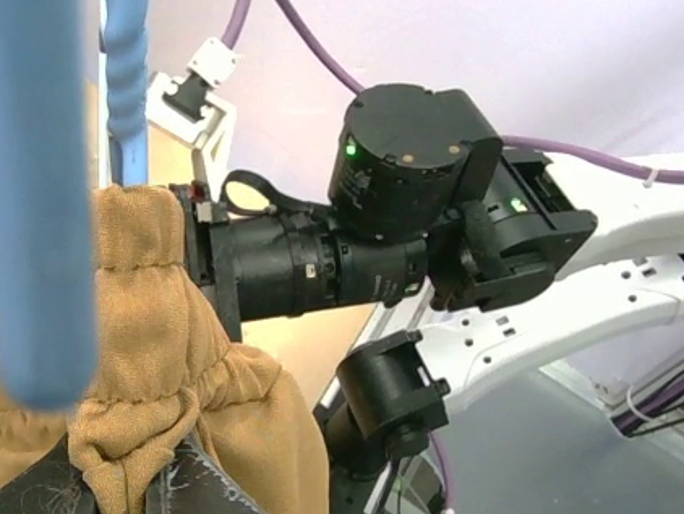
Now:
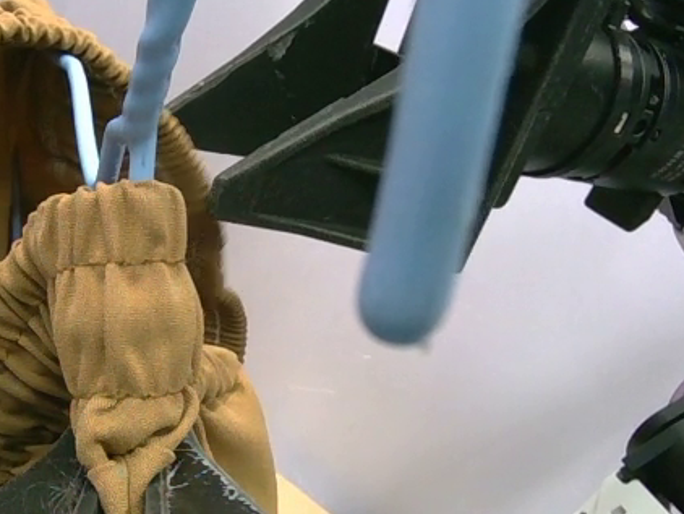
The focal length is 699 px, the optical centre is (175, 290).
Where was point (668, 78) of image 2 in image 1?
moved
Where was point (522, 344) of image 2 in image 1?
[527, 40]
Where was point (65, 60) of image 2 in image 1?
out of view
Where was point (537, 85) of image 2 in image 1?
moved
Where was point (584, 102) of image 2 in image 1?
moved
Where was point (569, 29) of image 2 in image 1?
moved
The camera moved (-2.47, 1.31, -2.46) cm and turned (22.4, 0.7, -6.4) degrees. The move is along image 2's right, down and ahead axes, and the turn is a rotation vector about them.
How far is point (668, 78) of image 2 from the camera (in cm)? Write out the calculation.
Same point in image 1: it moved, so can't triangulate
Estimated depth ~ 21.9 cm
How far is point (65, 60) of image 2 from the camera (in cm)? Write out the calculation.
Same point in image 1: out of view, so can't triangulate
Estimated depth ~ 16.0 cm
